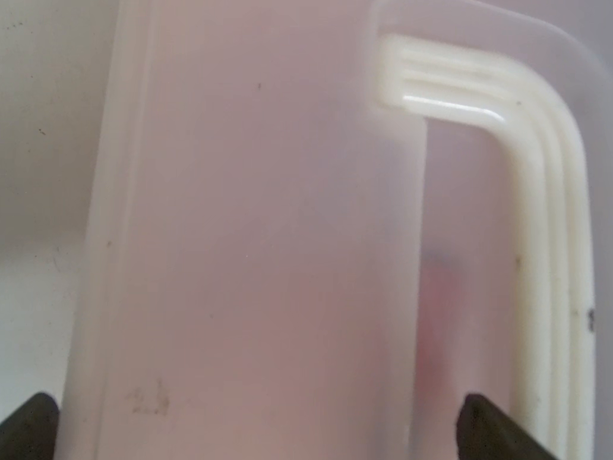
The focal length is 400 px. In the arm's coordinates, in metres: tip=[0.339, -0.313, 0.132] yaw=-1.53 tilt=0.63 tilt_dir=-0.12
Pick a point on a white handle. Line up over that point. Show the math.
White handle: pixel (552, 219)
Spot straight below the gripper: (260, 414)
Gap right in the picture: about 0.066 m
Gap up in the picture: about 0.042 m
Picture right, in the arm's axes = (cos(yaw), sin(yaw)) = (cos(-1.53), sin(-1.53)) = (0.041, -0.999)
Picture up, in the arm's axes = (-sin(yaw), cos(yaw)) = (0.999, 0.041)
Move = gap right * picture right + gap up * picture up = 0.066 * (0.041, -0.999) + 0.042 * (0.999, 0.041) = (0.045, -0.064) m
Target = tip + move = (0.339, -0.313) + (0.045, -0.064) = (0.384, -0.377) m
Length of the move = sqrt(0.045^2 + (-0.064)^2) = 0.078 m
Lined up to begin with (within 0.02 m)? 0.078 >= 0.02, so no
